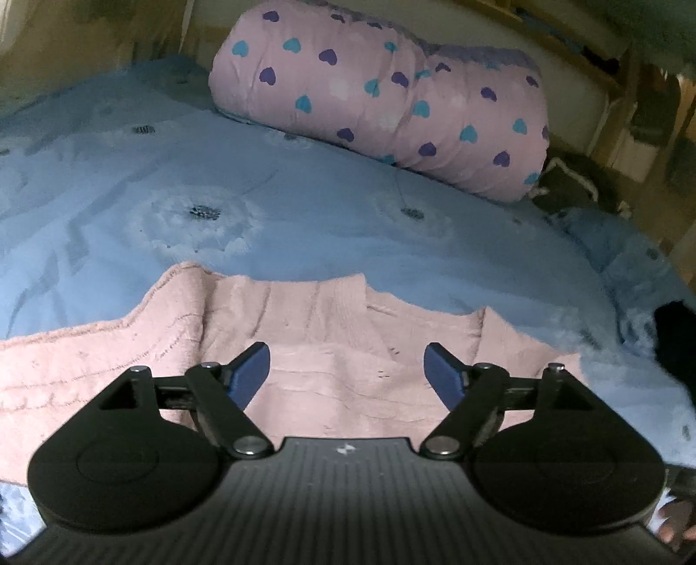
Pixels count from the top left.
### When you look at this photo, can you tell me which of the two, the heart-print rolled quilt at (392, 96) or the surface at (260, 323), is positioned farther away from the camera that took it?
heart-print rolled quilt at (392, 96)

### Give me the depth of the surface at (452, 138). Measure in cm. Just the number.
66.6

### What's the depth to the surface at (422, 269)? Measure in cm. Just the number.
42.8

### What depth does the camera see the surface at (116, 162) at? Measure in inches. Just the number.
16.6

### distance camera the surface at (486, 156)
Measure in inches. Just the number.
26.6

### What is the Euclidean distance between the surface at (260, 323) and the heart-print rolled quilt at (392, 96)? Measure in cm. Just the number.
59.3

